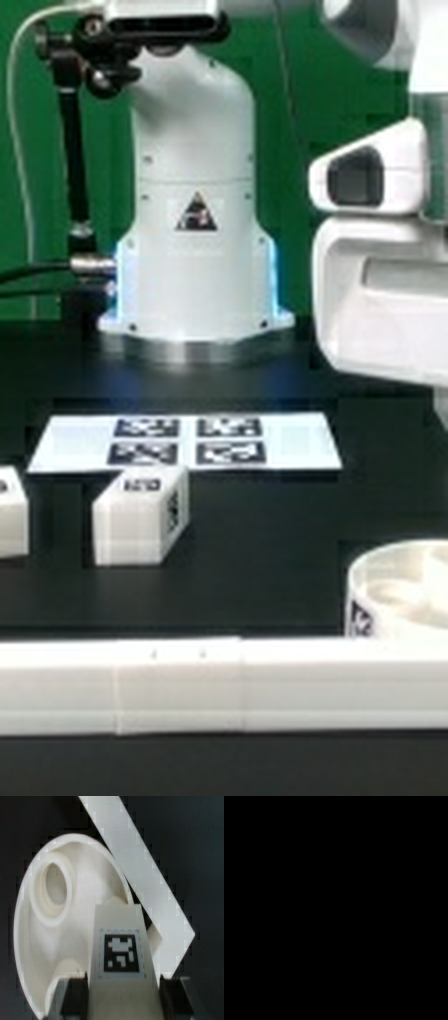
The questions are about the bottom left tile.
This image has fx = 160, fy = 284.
Find the depth of the long white border rail at (135, 866). Seen from the camera, the long white border rail at (135, 866) lies at a depth of 12.7 centimeters.
Find the depth of the block leg at (122, 946). Seen from the camera, the block leg at (122, 946) lies at a depth of 8.5 centimeters.
Find the depth of the round socket at (50, 885). Seen from the camera, the round socket at (50, 885) lies at a depth of 14.8 centimeters.
Find the depth of the seat at (40, 937). Seen from the camera, the seat at (40, 937) lies at a depth of 15.7 centimeters.
